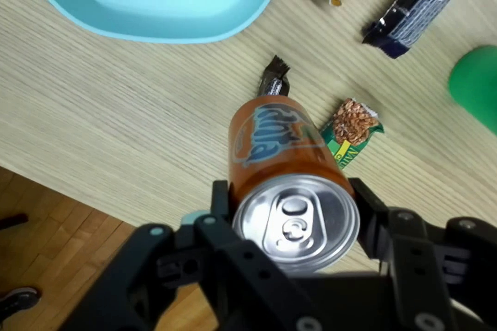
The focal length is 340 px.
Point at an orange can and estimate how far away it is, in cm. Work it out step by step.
Pixel: (292, 203)
Opposite edges: (234, 216), (332, 156)
Size in the image = sqrt((332 - 234)^2 + (216 - 156)^2) = 115 px
Real size: about 5.2 cm
Distance = focal length * real size / size in the image = 340 * 5.2 / 115 = 15.4 cm
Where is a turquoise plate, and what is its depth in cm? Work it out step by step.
Pixel: (151, 21)
Opposite edges: (73, 21), (252, 21)
Size in the image = 252 - 73 = 179 px
Real size: about 13.5 cm
Distance = focal length * real size / size in the image = 340 * 13.5 / 179 = 25.6 cm
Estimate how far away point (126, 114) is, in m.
0.327
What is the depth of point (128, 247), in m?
0.109
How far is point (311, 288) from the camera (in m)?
0.093
